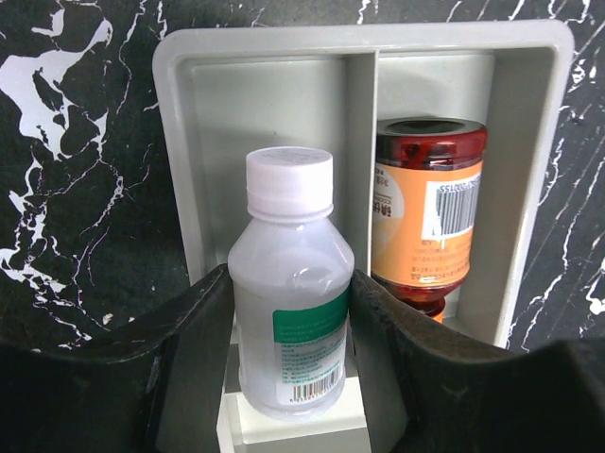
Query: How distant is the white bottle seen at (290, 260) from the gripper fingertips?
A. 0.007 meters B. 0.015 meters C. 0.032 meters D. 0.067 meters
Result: C
